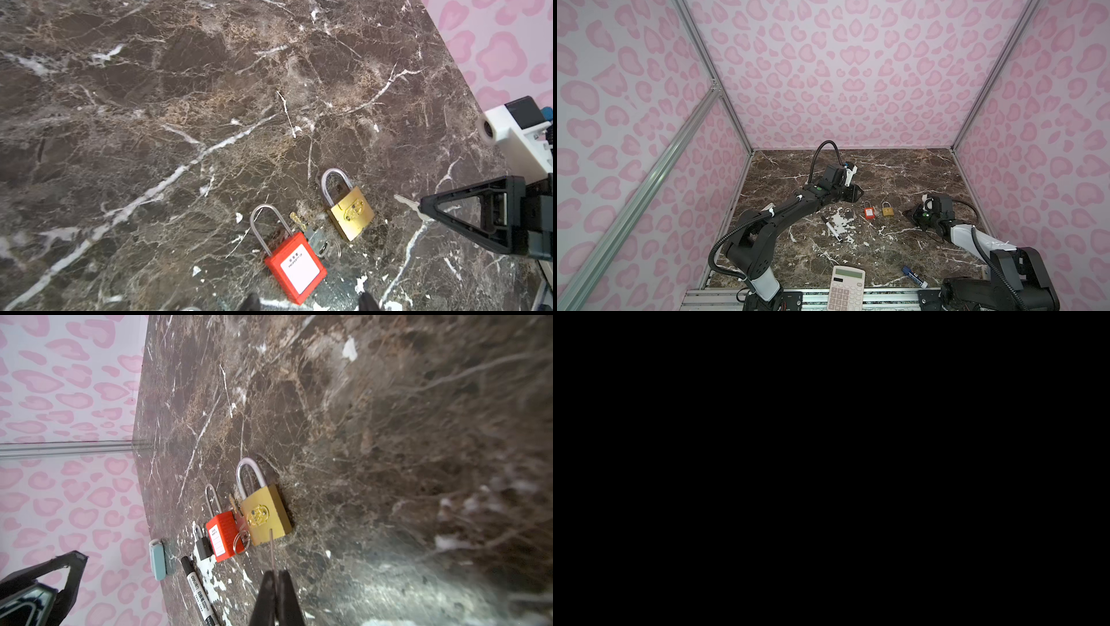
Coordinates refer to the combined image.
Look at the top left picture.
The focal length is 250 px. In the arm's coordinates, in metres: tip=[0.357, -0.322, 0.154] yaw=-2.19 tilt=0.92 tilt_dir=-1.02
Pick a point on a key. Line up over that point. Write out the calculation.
Key: at (407, 202)
Where the gripper would land: (229, 283)
Gap right in the image ≈ 0.226 m
Gap up in the image ≈ 0.086 m
Image right, in the arm's axes = (cos(yaw), sin(yaw)) = (cos(-2.19), sin(-2.19)) = (-0.580, -0.814)
Image up, in the arm's axes = (-sin(yaw), cos(yaw)) = (0.814, -0.580)
Move = gap right * image right + gap up * image up = 0.226 * (-0.580, -0.814) + 0.086 * (0.814, -0.580) = (-0.061, -0.234) m
New position = tip + move = (0.357, -0.322) + (-0.061, -0.234) = (0.296, -0.556) m
Length of the move = sqrt((-0.061)^2 + (-0.234)^2) = 0.242 m
Lined up to begin with (within 0.02 m)? 0.242 >= 0.02, so no
